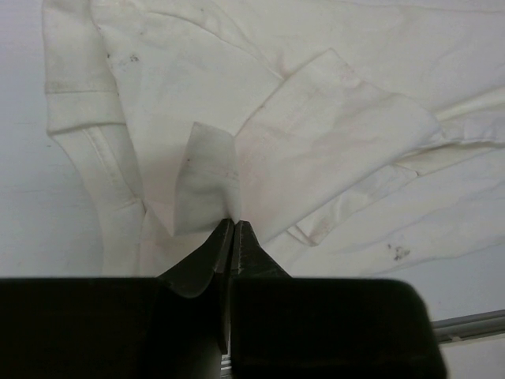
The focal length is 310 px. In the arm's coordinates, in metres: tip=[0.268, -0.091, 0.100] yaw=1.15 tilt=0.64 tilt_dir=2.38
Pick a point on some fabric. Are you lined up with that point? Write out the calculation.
Fabric: pixel (358, 110)
Going straight down, the gripper lands at: (229, 215)
Gap right in the picture: about 0.107 m
Gap up in the picture: about 0.051 m
Picture right, in the arm's axes = (cos(yaw), sin(yaw)) = (cos(1.15), sin(1.15)) = (0.408, 0.913)
Picture up, in the arm's axes = (-sin(yaw), cos(yaw)) = (-0.913, 0.408)
Move = gap right * picture right + gap up * picture up = 0.107 * (0.408, 0.913) + 0.051 * (-0.913, 0.408) = (-0.003, 0.118) m
Target = tip + move = (0.268, -0.091) + (-0.003, 0.118) = (0.265, 0.027) m
Distance to move = sqrt((-0.003)^2 + 0.118^2) = 0.118 m
Lined up (within 0.02 m)? 0.118 >= 0.02, so no
